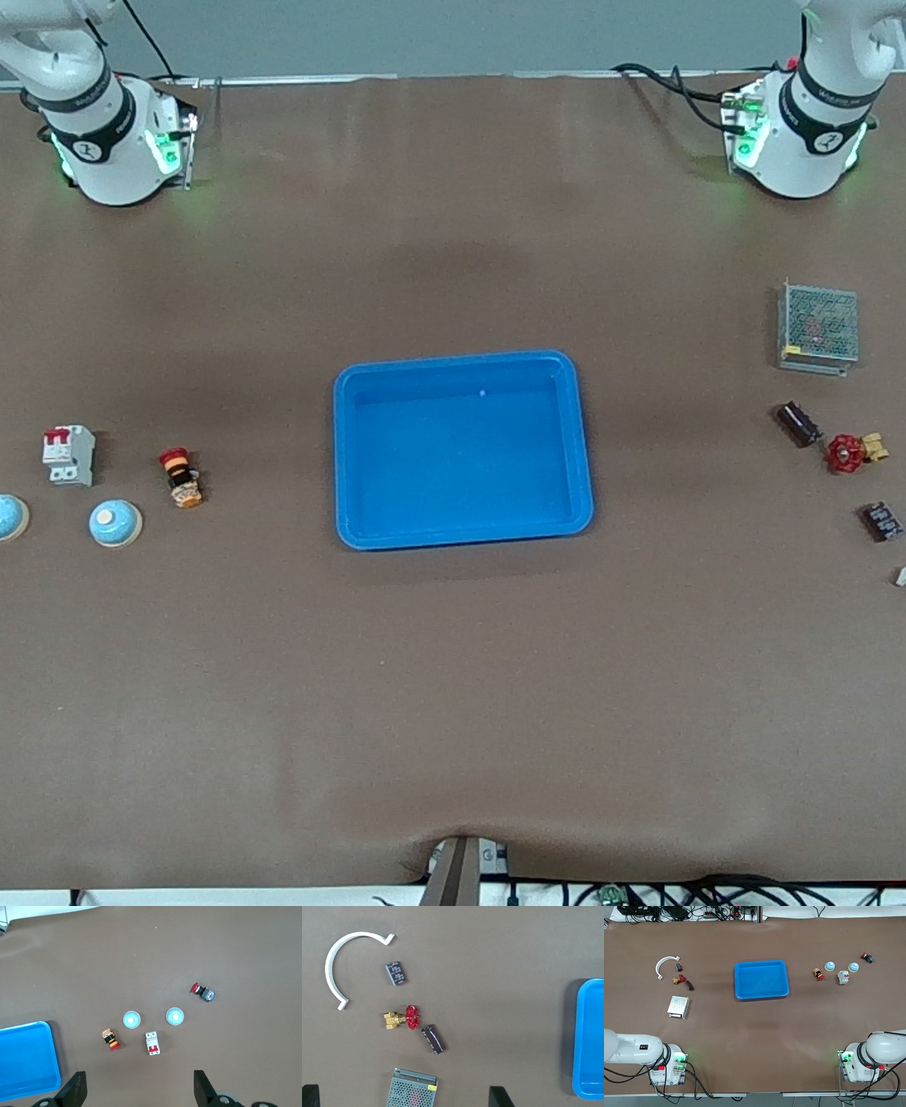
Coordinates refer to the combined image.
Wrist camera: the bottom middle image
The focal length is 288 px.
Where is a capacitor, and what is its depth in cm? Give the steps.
Position in the image: (432, 1038)
Edge pixels: (426, 1025), (440, 1052)
Apparent span = √((440 − 426)² + (1052 − 1025)²) = 30 px
Physical span ≈ 6.8 cm
Distance from the camera = focal length × physical span / apparent span = 288 × 6.8 / 30 = 65.3 cm
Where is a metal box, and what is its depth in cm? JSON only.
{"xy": [411, 1102], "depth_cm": 62.1}
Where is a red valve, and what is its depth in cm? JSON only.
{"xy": [411, 1018], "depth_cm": 59.2}
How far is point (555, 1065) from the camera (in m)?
0.642
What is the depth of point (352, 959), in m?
0.628
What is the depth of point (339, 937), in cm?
62.3
